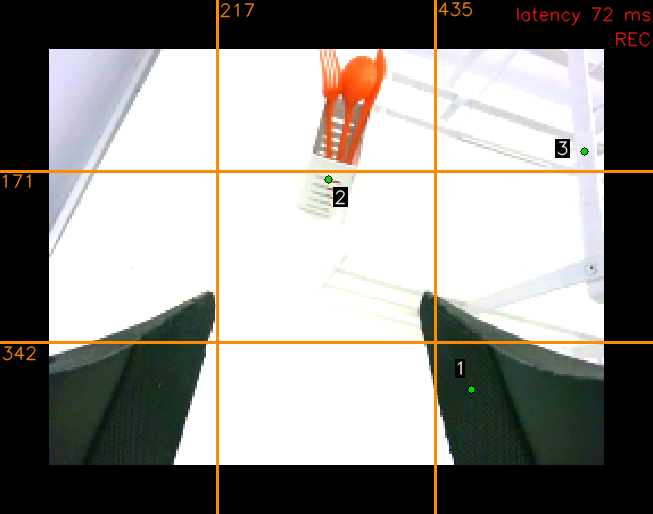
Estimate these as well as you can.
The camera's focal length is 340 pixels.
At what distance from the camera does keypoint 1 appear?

approx. 9 cm

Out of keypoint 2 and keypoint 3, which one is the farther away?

keypoint 2

